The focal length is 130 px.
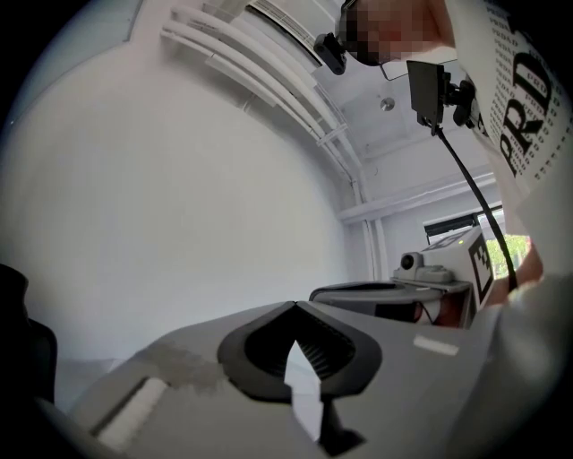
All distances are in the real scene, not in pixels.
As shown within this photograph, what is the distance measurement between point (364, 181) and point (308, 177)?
0.807m

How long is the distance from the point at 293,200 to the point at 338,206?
0.966m

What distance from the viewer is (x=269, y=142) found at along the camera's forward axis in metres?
1.096

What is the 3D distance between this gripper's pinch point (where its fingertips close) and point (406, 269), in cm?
11.7

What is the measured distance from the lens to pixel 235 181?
789 millimetres

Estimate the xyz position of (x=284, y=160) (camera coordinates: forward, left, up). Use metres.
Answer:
(1.186, 0.031, 0.644)

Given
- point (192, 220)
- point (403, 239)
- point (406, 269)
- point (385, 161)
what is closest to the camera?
point (406, 269)

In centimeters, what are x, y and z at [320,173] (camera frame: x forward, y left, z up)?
(165.9, -42.2, 73.0)

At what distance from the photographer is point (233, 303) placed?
622 mm

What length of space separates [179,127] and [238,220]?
696mm

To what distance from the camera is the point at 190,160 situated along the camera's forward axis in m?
0.605

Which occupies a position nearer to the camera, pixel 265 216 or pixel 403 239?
pixel 265 216

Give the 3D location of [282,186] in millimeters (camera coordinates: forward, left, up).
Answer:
(1085, 42, 360)

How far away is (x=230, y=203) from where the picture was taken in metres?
0.737

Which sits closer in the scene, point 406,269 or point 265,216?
point 406,269

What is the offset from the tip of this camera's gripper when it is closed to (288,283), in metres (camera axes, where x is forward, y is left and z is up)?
(0.799, 0.000, -0.328)

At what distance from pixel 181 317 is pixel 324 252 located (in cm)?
121.7

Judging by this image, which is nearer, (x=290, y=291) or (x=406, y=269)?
(x=406, y=269)

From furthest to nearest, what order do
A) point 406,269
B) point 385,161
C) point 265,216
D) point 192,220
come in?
point 385,161 > point 265,216 > point 192,220 > point 406,269

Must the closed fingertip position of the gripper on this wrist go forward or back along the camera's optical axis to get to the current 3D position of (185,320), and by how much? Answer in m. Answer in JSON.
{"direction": "forward", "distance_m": 0.339}

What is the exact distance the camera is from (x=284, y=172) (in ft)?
3.750

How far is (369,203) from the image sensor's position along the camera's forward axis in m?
1.410

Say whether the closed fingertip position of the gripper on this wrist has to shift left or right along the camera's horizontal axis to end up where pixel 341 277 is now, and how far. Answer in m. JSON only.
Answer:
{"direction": "right", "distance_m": 0.616}

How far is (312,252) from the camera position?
116.7cm

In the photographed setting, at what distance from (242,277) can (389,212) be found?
169.4cm

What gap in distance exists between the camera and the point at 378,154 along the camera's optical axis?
66.74 inches

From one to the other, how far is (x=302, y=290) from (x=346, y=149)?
64.10 inches
